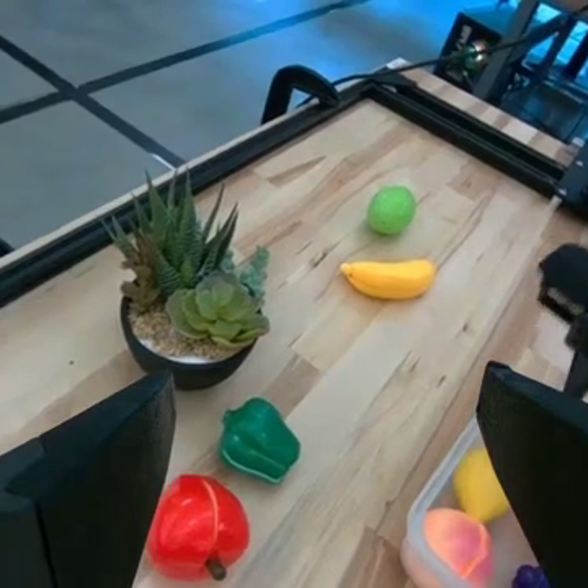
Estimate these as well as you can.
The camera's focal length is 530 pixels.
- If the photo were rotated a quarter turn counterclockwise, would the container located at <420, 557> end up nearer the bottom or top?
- top
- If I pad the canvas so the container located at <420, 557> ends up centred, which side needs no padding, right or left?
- left
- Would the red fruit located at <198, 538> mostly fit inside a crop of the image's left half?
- yes
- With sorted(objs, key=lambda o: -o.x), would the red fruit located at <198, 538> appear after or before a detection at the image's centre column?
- after
